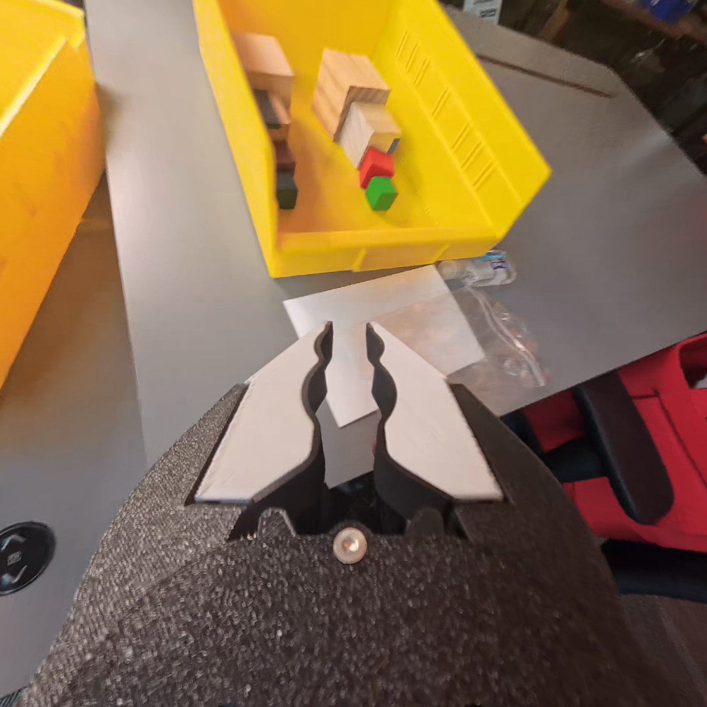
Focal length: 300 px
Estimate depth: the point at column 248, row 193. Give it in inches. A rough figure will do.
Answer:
approx. 9 inches
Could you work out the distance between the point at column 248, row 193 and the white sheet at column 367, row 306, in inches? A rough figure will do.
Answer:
approx. 5 inches
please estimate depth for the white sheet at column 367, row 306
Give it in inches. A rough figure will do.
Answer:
approx. 10 inches
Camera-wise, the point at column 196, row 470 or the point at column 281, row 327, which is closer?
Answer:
the point at column 196, row 470
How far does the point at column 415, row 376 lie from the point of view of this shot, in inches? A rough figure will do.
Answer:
approx. 4 inches
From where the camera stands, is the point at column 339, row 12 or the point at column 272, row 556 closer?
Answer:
the point at column 272, row 556
